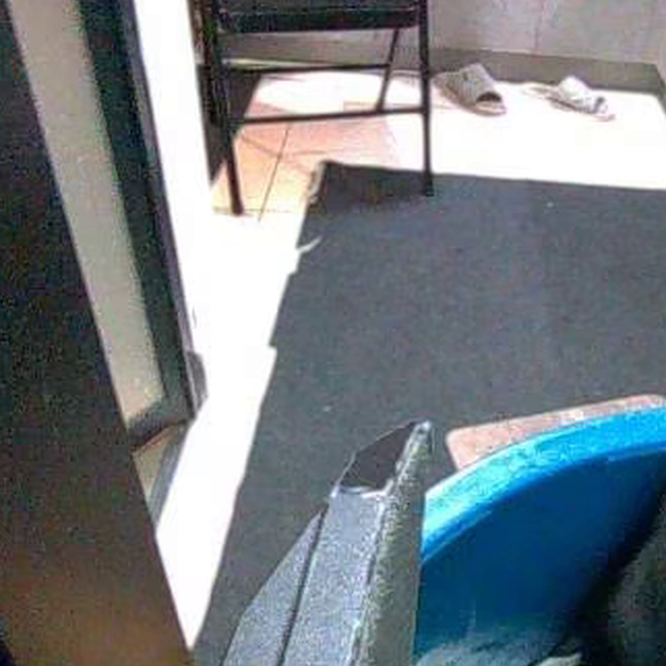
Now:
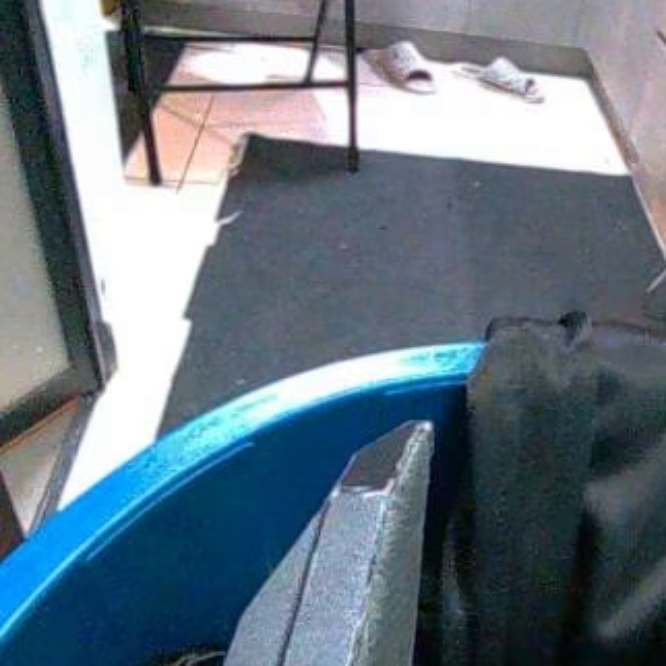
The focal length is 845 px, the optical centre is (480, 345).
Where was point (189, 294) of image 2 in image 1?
[273, 322]
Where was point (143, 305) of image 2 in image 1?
[230, 334]
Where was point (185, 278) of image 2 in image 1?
[268, 306]
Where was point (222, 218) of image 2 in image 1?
[302, 245]
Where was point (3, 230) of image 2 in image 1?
[105, 267]
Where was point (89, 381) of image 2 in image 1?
[182, 410]
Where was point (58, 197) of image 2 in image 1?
[156, 233]
